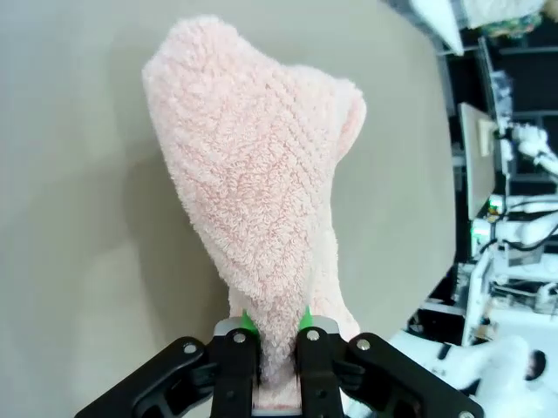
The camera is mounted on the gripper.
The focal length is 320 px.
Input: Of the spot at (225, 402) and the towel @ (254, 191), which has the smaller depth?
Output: spot at (225, 402)
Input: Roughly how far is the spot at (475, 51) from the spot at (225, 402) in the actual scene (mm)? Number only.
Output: 4240
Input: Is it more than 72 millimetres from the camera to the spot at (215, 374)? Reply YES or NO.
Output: YES.
